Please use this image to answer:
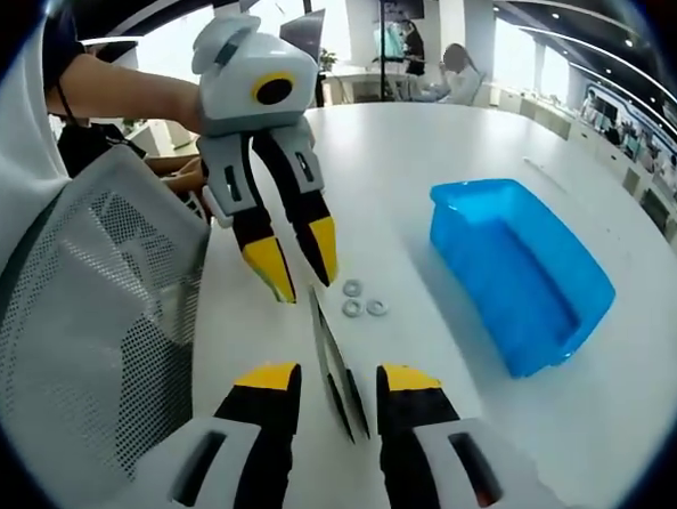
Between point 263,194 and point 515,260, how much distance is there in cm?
30.2

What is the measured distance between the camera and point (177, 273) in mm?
218

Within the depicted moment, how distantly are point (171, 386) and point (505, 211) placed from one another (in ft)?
1.198

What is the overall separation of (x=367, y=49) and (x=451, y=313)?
426.4 cm

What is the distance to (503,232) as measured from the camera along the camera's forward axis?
0.218m

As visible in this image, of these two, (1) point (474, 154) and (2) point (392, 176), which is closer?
(2) point (392, 176)

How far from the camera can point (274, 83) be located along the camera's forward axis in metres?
0.109

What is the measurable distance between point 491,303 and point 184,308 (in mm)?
268

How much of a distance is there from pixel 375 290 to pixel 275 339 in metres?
0.085

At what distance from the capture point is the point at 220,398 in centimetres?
12.9

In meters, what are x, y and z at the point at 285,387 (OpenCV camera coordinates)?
(-0.021, 0.052, 0.083)

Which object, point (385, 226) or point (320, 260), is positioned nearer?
point (320, 260)

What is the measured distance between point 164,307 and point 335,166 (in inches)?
11.29

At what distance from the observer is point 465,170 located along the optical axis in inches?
12.44

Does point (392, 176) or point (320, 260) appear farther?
point (392, 176)

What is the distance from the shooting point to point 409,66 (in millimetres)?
1746

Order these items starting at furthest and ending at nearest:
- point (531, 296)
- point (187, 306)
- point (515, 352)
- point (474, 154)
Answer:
1. point (474, 154)
2. point (187, 306)
3. point (531, 296)
4. point (515, 352)

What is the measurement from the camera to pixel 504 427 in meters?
0.098

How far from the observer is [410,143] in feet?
1.282

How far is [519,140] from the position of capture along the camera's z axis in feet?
1.466

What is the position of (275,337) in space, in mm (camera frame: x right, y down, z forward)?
(-46, 59, 163)

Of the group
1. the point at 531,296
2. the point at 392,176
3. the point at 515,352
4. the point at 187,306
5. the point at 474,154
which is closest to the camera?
the point at 515,352

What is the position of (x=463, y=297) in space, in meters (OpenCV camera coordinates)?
(0.100, 0.034, 0.173)
